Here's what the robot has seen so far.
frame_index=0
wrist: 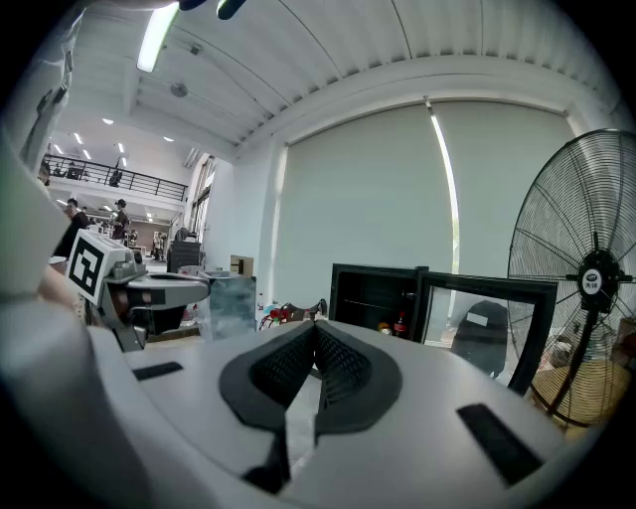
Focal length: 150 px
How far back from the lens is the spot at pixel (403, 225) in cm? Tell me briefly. Close to 104.8 cm.
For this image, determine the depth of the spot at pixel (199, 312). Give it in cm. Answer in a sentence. That's 135.3 cm.
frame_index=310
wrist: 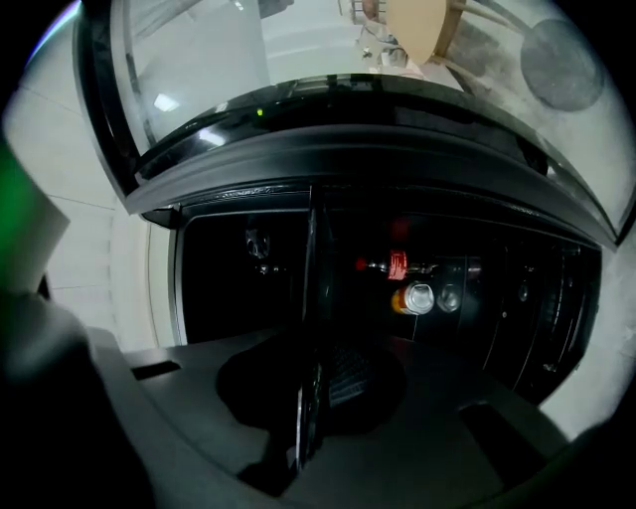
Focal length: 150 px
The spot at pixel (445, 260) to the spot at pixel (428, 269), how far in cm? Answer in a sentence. It's about 4.2 cm.
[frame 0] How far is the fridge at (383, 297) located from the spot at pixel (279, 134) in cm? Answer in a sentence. My estimate is 231.2 cm.
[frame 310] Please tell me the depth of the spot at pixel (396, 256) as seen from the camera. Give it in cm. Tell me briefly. 25.5 cm from the camera.
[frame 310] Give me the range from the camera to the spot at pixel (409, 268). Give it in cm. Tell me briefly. About 25.5 cm from the camera.
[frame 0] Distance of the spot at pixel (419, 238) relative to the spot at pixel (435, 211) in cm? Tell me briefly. Looks like 23.8 cm.
